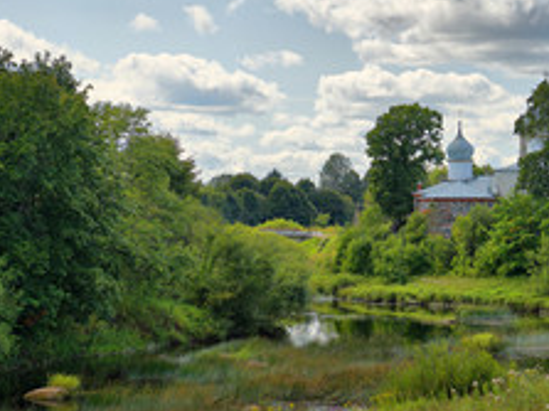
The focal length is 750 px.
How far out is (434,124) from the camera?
75.7 m

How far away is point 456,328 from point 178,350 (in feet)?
44.1

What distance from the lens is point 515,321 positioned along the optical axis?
38501 mm

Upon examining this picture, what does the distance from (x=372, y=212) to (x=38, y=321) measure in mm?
50565

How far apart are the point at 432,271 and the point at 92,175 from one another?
146 ft

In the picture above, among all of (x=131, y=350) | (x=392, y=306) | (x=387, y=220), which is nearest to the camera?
(x=131, y=350)

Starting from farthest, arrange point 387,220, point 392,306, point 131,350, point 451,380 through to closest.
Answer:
1. point 387,220
2. point 392,306
3. point 131,350
4. point 451,380

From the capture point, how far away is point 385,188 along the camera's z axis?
249 feet

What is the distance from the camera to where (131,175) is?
1447 inches

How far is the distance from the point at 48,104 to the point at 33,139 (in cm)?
162

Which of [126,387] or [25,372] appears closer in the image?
[126,387]

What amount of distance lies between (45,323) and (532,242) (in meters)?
41.8

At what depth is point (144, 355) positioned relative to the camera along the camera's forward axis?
98.0 ft

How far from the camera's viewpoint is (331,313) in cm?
4861

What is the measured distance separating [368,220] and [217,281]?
39610 millimetres

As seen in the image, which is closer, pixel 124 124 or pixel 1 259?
pixel 1 259

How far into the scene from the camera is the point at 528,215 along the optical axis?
2425 inches

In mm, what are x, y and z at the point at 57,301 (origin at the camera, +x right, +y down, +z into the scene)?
(-7474, 3449, 28212)

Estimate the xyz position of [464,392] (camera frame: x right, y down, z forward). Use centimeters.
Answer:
(346, 342, 1314)

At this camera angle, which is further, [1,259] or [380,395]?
[1,259]

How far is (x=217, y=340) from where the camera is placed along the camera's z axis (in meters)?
35.0

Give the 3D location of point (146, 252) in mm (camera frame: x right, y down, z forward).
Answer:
(-4920, 1902, 31194)

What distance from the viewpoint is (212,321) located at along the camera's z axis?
3672 cm
